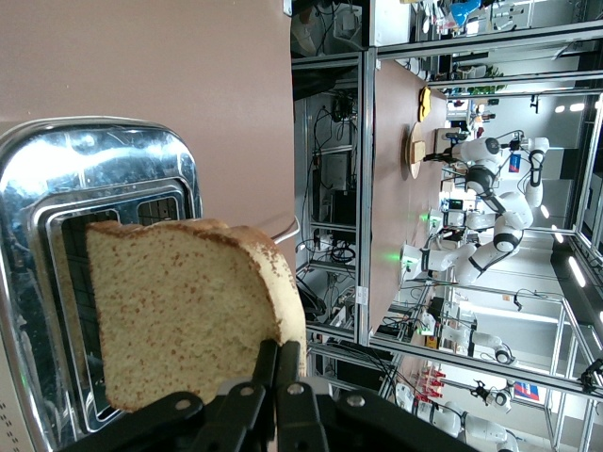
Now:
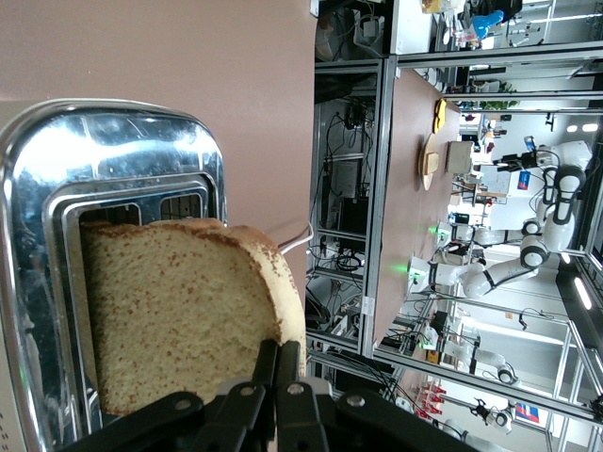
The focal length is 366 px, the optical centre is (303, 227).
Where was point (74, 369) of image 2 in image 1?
[67, 360]
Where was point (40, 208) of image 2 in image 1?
[25, 218]
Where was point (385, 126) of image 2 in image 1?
[369, 118]
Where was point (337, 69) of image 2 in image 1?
[318, 63]
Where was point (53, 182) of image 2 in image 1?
[35, 194]
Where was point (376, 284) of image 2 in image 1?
[368, 274]
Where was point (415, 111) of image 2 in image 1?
[398, 101]
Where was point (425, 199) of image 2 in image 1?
[414, 187]
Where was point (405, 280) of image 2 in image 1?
[398, 268]
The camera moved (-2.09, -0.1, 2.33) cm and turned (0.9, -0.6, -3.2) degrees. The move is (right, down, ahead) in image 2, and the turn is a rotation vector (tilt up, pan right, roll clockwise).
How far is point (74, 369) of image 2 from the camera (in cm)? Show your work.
Match in image 1: (67, 360)
Lens distortion: small
Without the rotation = (67, 360) rotated by (-0.9, 0.6, 3.2) degrees = (64, 352)
Parallax in y = 352 - 369 = -17 px
Pixels from centre = 352 - 227 = 125 px
Depth = (focal length * move down - pixels from centre * move ahead) / parallax = (366 * (-0.1) - 125 * 2.33) / (-17) = (-36.6 - 291.25) / (-17) = -327.85 / (-17) = 19.3 cm
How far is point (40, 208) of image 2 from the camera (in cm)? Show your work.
Match in image 1: (25, 218)
Lens distortion: small
Without the rotation = (25, 218) rotated by (-0.9, 0.6, 3.2) degrees = (32, 209)
Parallax in x = 32 - 40 = -8 px, too small to triangulate
Depth by eye ≈ 16.8 cm
